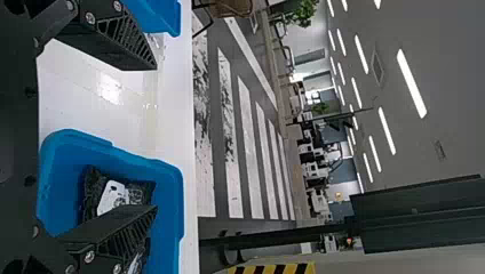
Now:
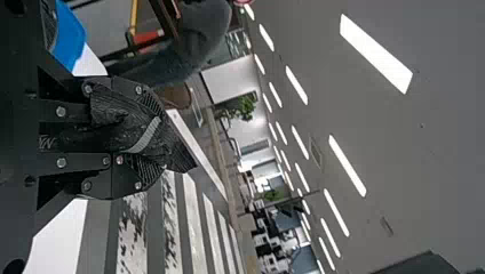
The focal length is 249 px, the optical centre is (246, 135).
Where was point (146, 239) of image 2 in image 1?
[210, 137]
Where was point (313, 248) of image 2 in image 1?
[355, 161]
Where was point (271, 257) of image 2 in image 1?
[313, 164]
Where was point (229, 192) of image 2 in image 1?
[279, 102]
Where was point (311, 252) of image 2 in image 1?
[352, 165]
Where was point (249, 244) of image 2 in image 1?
[294, 151]
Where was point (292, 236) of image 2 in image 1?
[336, 149]
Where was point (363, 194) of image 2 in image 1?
[422, 115]
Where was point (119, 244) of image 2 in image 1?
hidden
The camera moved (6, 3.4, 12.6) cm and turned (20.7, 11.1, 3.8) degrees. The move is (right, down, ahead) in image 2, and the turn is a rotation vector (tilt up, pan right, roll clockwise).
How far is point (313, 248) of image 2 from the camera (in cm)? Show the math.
Match in image 1: (355, 161)
Lens distortion: small
Without the rotation = (355, 161) rotated by (-20.7, -11.1, -3.8) degrees = (314, 249)
Disparity in x = 314 − 313 = 1 px, too small to triangulate
Estimated depth ≈ 1029.6 cm
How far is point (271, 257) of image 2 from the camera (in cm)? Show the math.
Match in image 1: (313, 164)
Lens distortion: small
Without the rotation = (313, 164) rotated by (-20.7, -11.1, -3.8) degrees = (272, 258)
Disparity in x = 272 − 271 = 1 px, too small to triangulate
Estimated depth ≈ 886.3 cm
